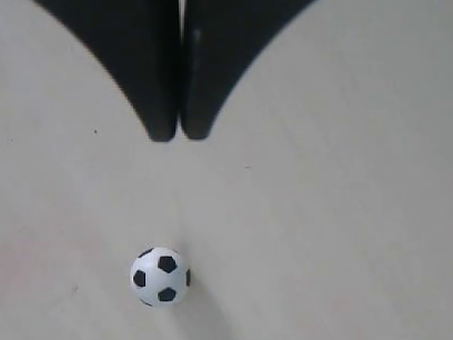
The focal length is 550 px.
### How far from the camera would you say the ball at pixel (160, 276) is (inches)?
About 12.0 inches

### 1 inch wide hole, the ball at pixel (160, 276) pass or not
No

